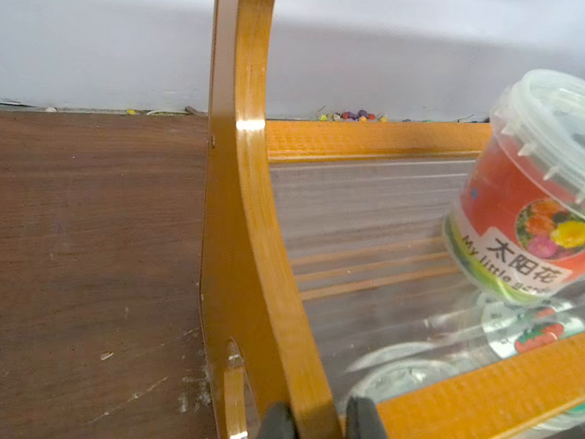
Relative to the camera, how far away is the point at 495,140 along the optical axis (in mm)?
131

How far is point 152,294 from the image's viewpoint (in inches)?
11.26

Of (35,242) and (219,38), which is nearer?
(219,38)

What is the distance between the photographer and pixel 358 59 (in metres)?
0.470

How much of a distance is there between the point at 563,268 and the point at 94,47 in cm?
42.7

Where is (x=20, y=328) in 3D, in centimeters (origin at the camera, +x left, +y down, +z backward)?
(17.4, 6.5, -25.3)

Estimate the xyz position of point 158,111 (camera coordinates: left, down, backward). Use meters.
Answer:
(0.154, -0.118, -0.440)

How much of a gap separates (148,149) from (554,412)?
0.364m

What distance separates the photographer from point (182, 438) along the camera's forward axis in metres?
0.234

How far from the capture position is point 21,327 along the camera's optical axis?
0.254 m

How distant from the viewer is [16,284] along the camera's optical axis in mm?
269

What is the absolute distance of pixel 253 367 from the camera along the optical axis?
10.9cm

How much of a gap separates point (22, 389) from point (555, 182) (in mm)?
289

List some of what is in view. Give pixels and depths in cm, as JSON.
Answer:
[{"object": "red-labelled cup", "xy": [570, 190], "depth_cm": 10.9}]

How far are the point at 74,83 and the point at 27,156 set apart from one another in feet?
0.335

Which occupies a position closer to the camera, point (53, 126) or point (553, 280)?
point (553, 280)

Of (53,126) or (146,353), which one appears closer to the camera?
(146,353)

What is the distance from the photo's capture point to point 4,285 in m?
0.268
